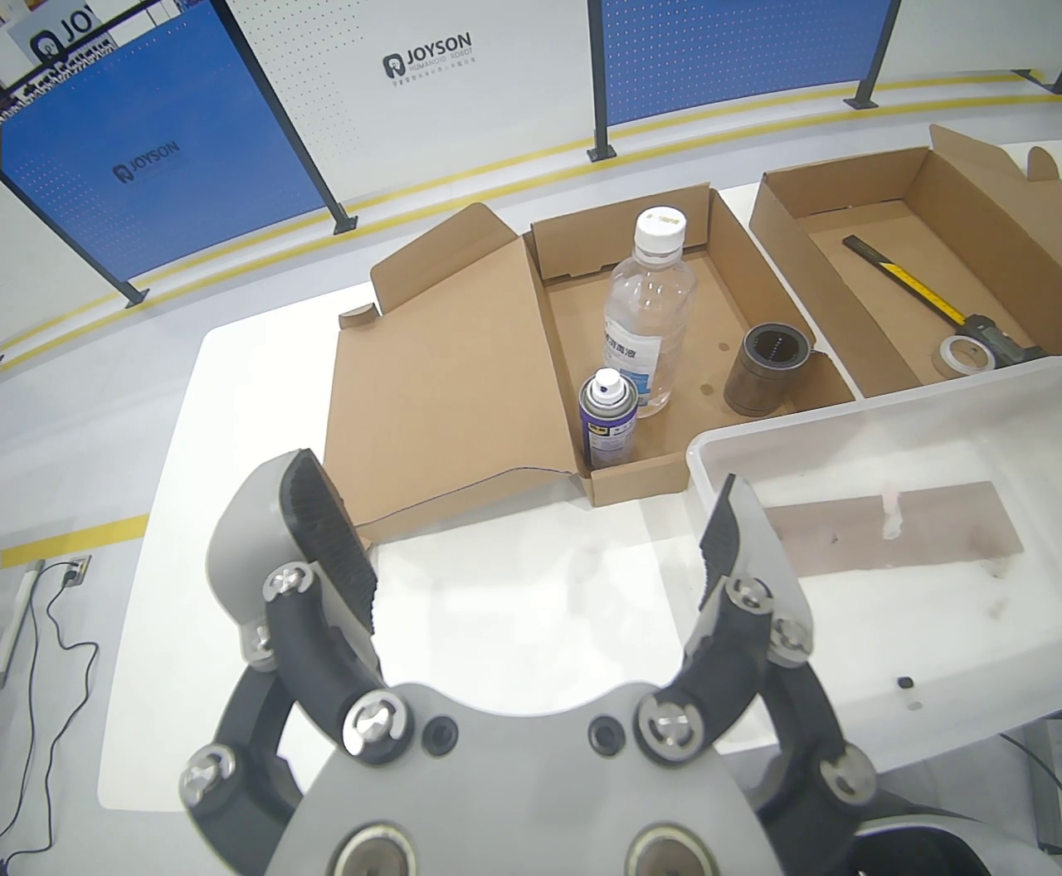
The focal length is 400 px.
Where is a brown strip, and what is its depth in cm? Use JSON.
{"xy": [896, 532], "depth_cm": 30.0}
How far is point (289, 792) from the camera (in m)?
0.067
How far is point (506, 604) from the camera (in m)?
0.333
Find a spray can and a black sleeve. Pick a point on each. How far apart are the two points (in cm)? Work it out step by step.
Spray can: pixel (609, 419), depth ≈ 29.1 cm
Black sleeve: pixel (766, 368), depth ≈ 31.1 cm
Gap in the image plane ≈ 13.7 cm
Depth gap = 31.1 − 29.1 = 2.0 cm
Total distance = √(gap in the image plane² + depth gap²) = √(13.7² + 2.0²) = 13.8 cm
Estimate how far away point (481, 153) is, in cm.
210.8
